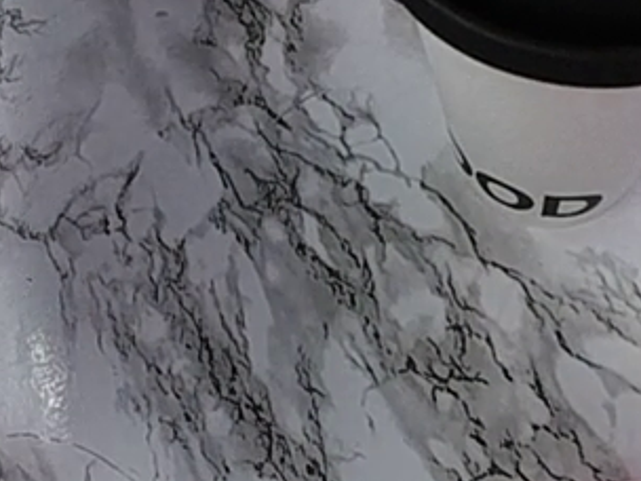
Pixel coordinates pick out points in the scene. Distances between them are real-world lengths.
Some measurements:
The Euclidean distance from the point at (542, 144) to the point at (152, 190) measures 152 mm.
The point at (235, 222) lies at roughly 254 mm from the camera.
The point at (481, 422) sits 209 mm from the camera.
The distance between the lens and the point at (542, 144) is 169 mm.
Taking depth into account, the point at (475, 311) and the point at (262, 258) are 74 mm apart.
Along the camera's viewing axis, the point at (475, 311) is 223 mm out.
